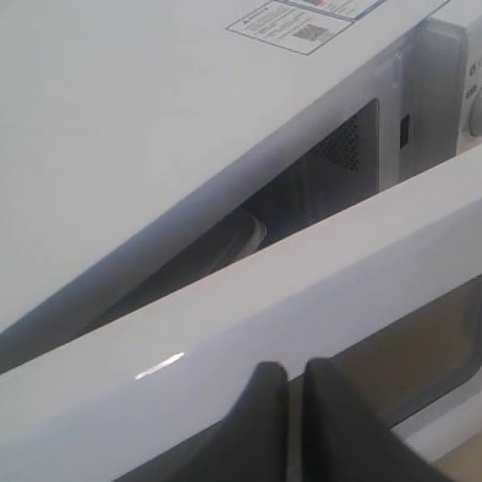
(1) Should the TCP slide left or right to align with the microwave at (x=170, y=196)?
Solution: Left.
(2) Is the gripper going to be short of the microwave at (x=170, y=196) even after moving 0.2 m in the direction it points? True or false?
Solution: False.
